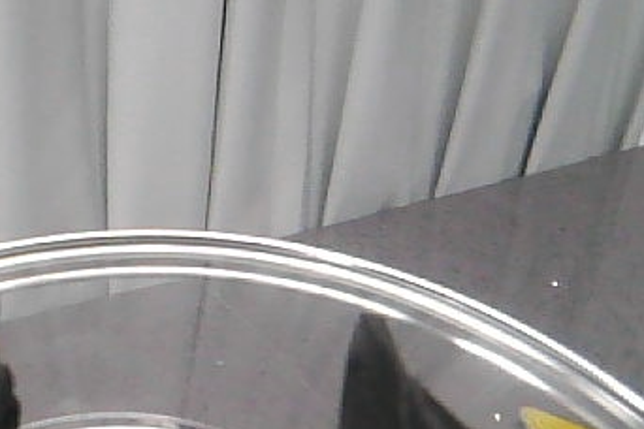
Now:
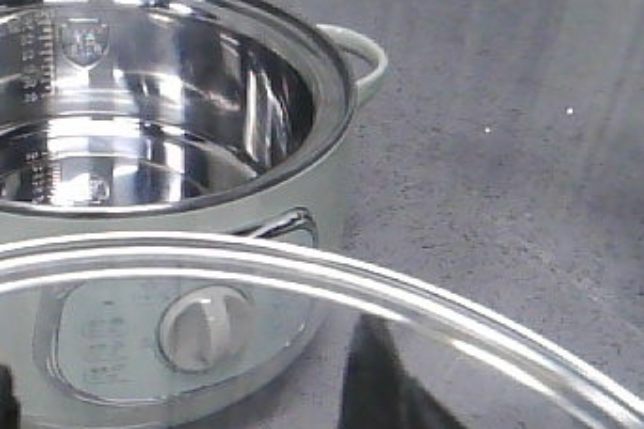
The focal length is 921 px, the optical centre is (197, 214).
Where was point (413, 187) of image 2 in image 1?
out of view
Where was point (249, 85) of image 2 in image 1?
out of view
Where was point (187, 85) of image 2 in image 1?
out of view
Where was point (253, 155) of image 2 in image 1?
out of view
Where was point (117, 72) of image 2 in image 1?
out of view
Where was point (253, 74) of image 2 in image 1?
out of view
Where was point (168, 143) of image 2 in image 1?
out of view
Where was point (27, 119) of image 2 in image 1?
out of view
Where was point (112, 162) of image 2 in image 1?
out of view
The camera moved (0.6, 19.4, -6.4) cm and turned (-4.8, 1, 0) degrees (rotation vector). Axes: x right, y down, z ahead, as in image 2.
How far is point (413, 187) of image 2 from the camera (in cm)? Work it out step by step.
Match in image 1: out of view, so can't triangulate
Depth ≈ 59.8 cm
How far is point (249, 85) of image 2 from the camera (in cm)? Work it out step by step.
Match in image 1: out of view, so can't triangulate
Depth ≈ 48.4 cm
